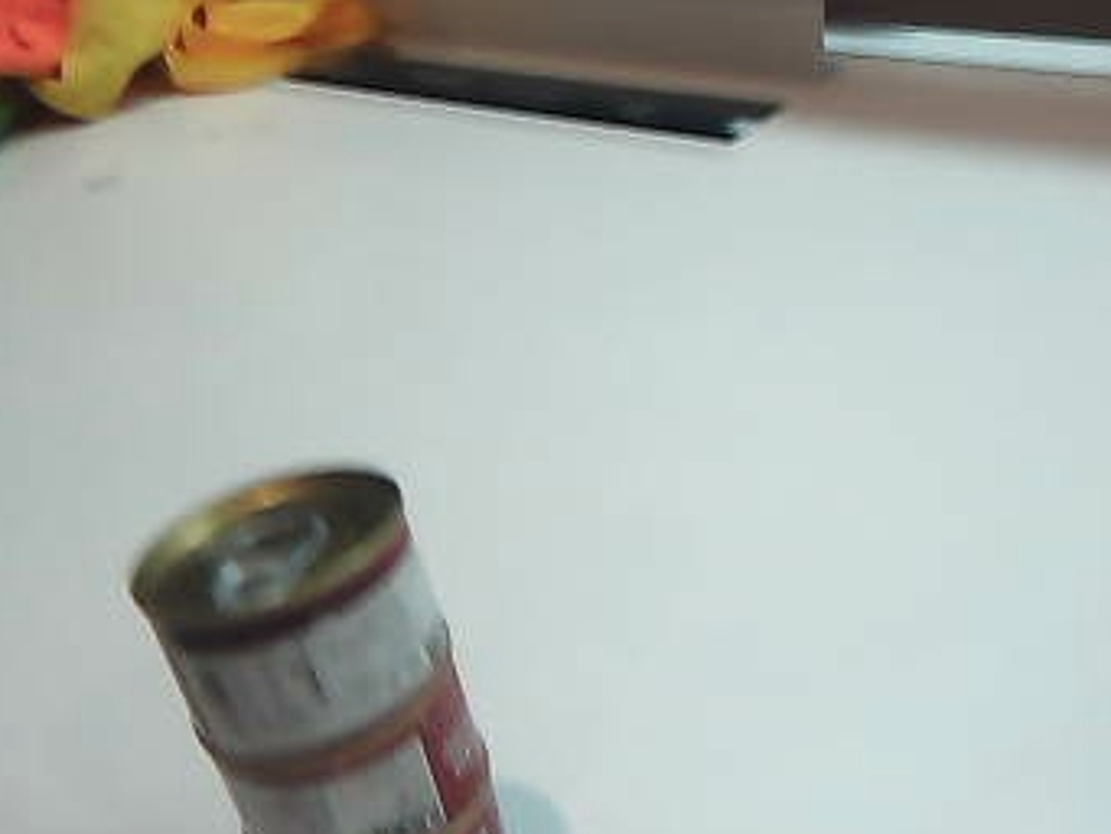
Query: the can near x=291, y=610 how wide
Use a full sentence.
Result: Side to side, the width of the can near x=291, y=610 is about 1.9 in.
